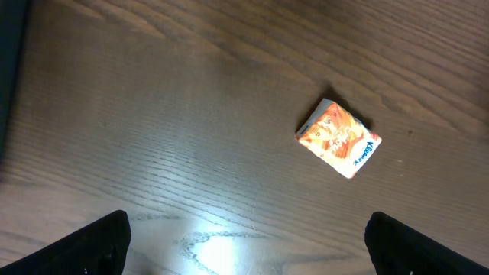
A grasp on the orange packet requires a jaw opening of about 5.2 cm.
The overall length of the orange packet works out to 7.4 cm.
